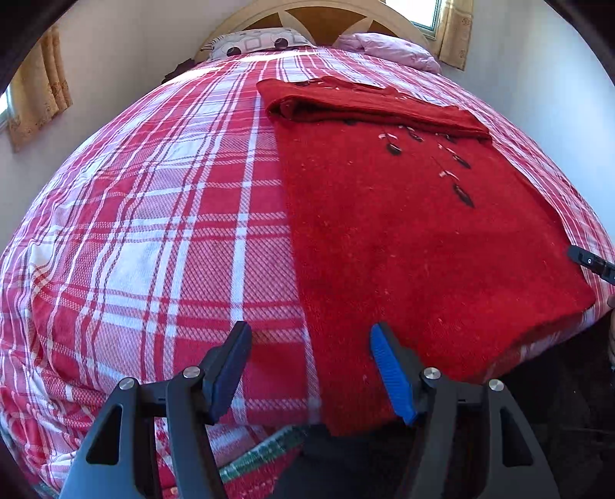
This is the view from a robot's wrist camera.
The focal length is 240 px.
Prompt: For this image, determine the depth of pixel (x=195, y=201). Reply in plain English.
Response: Looks like 16.5 cm.

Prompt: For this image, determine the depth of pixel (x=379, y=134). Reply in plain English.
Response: Looks like 23.4 cm.

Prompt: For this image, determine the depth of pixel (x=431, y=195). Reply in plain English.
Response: Looks like 17.2 cm.

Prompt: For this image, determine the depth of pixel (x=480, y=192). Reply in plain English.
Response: Looks like 18.4 cm.

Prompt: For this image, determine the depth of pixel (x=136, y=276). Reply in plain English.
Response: Looks like 12.7 cm.

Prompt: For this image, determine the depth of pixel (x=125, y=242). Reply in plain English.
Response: Looks like 14.1 cm.

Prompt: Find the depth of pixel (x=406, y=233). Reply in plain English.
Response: It's roughly 14.5 cm from the lens.

